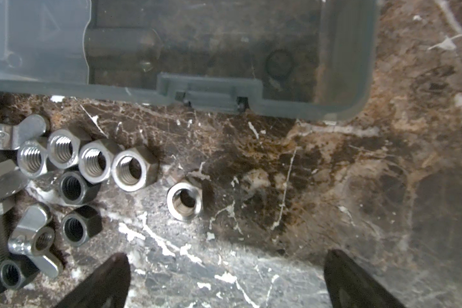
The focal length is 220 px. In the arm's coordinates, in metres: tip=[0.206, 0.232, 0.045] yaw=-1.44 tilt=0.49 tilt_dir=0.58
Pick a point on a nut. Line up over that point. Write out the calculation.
Nut: at (137, 155)
Going straight down, the gripper lands at: (239, 227)
Offset right in the picture: about -0.057 m
Offset up in the picture: about 0.041 m
Picture right, in the arm's axes = (cos(yaw), sin(yaw)) = (cos(-1.44), sin(-1.44)) = (0.130, -0.991)
Picture up, in the arm's axes = (-sin(yaw), cos(yaw)) = (0.991, 0.130)
Move = offset right * picture right + offset up * picture up = -0.057 * (0.130, -0.991) + 0.041 * (0.991, 0.130) = (0.033, 0.062) m
Goal = tip + move = (0.206, 0.232) + (0.033, 0.062) = (0.239, 0.294) m
Length of the move = sqrt(0.033^2 + 0.062^2) = 0.070 m
Lined up to begin with (within 0.02 m)? 0.070 >= 0.02, so no
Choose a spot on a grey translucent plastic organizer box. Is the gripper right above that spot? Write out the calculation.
Grey translucent plastic organizer box: at (214, 30)
Going straight down, the gripper lands at: (239, 227)
Offset right in the picture: about -0.014 m
Offset up in the picture: about 0.109 m
Picture right, in the arm's axes = (cos(yaw), sin(yaw)) = (cos(-1.44), sin(-1.44)) = (0.130, -0.991)
Picture up, in the arm's axes = (-sin(yaw), cos(yaw)) = (0.991, 0.130)
Move = offset right * picture right + offset up * picture up = -0.014 * (0.130, -0.991) + 0.109 * (0.991, 0.130) = (0.106, 0.028) m
Goal = tip + move = (0.206, 0.232) + (0.106, 0.028) = (0.312, 0.260) m
Length of the move = sqrt(0.106^2 + 0.028^2) = 0.110 m
Lined up (within 0.02 m)? 0.110 >= 0.02, so no
